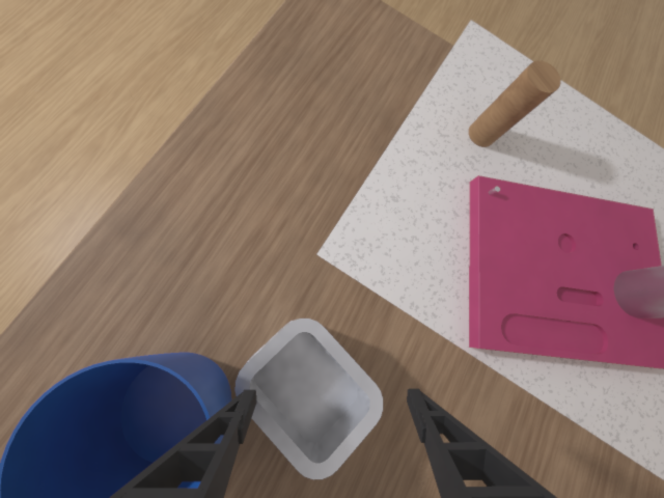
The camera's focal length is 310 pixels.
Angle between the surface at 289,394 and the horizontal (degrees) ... 0
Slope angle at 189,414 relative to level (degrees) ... 0
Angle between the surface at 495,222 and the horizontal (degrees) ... 0
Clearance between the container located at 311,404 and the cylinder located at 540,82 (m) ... 0.23
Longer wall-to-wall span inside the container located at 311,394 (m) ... 0.07
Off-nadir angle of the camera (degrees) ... 16
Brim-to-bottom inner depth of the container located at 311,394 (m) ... 0.03
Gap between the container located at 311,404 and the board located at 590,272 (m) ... 0.09
